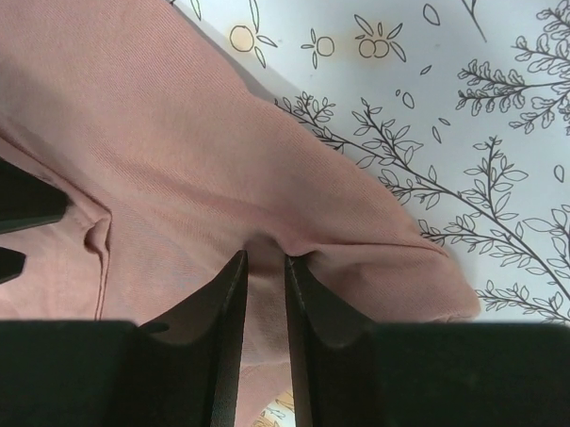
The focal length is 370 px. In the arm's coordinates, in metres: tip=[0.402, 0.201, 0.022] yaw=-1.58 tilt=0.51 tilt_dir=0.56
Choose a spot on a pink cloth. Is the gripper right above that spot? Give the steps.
Pink cloth: at (95, 90)
Spot straight below the gripper: (267, 255)
Error right in the image: about -0.065 m
Error up in the image: about 0.063 m
Image right, in the arm's axes = (cos(yaw), sin(yaw)) = (cos(-1.58), sin(-1.58)) = (-0.009, -1.000)
Image up, in the arm's axes = (-sin(yaw), cos(yaw)) = (1.000, -0.009)
Move = error right * image right + error up * image up = -0.065 * (-0.009, -1.000) + 0.063 * (1.000, -0.009) = (0.064, 0.064) m
Goal = tip + move = (0.402, 0.201) + (0.064, 0.064) = (0.466, 0.265) m
Distance to move = sqrt(0.064^2 + 0.064^2) = 0.091 m
Lined up (within 0.02 m)? 0.091 >= 0.02, so no
